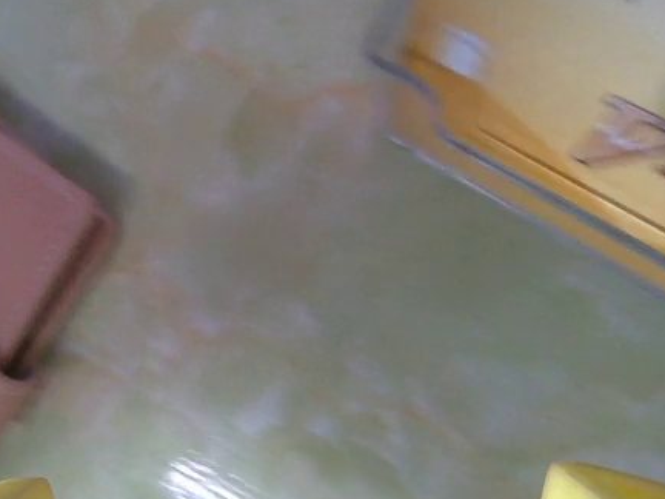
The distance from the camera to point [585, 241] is 4.7 inches.
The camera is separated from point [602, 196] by 4.2 inches.
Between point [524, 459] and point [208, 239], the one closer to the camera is point [524, 459].
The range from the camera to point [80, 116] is 6.1 inches.
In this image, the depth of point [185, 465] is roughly 5.5 inches.
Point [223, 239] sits 5.6 inches from the camera.
